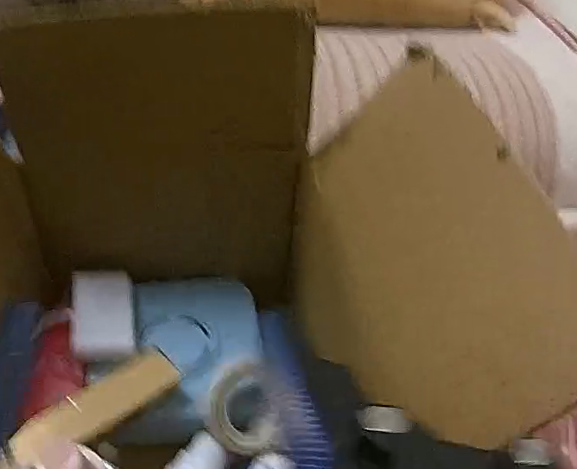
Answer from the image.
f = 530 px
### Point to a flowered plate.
This image doesn't seem to have a flowered plate in it.

### Depth order question: does pixel (144, 256) come after pixel (425, 57) going away from the camera?
yes

### I'd like to know the distance between pixel (129, 102) and the tape roll @ (241, 407). Use a full sentence.
Taking depth into account, pixel (129, 102) and the tape roll @ (241, 407) are 5.4in apart.

### Find the depth of pixel (466, 407). Use a full sentence.
The photo places pixel (466, 407) at a depth of 5.1in.

### Please report the distance between the lens and the box @ (150, 143). Use a full sentence.
The box @ (150, 143) appears at a camera distance of 8.5in.

